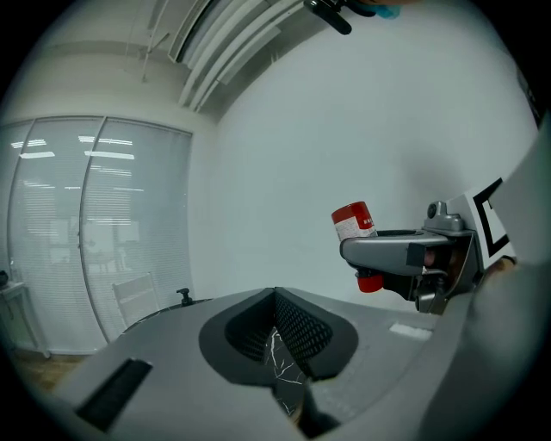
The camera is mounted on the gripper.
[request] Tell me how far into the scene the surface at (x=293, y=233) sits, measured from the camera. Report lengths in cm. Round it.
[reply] roughly 63 cm
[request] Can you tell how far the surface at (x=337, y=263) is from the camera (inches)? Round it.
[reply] roughly 19 in
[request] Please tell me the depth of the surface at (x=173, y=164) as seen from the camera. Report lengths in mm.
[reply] roughly 1112 mm
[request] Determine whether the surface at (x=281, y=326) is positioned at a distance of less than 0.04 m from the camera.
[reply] no
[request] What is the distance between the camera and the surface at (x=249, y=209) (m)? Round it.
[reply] roughly 0.87 m
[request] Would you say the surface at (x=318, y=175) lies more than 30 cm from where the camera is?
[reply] yes
